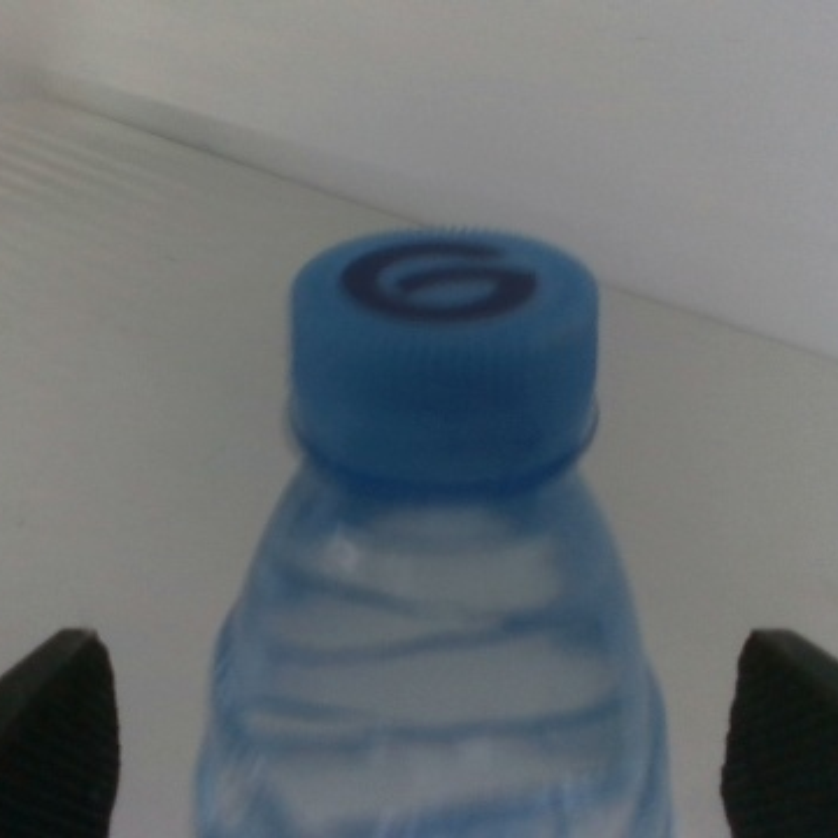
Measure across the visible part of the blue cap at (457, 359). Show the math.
Actual span: about 12.2 cm
Opposite edges: (292, 359), (594, 359)
Span in the image = 594 - 292 = 302 px
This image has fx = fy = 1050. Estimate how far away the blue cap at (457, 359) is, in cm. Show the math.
Depth = focal length * actual span / span in the image = 1050 * 12.2 / 302 = 42.4 cm
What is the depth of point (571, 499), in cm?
35.2
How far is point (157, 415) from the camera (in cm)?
39.6
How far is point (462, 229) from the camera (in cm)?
54.4
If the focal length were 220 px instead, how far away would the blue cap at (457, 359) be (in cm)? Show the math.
Depth = focal length * actual span / span in the image = 220 * 12.2 / 302 = 8.9 cm
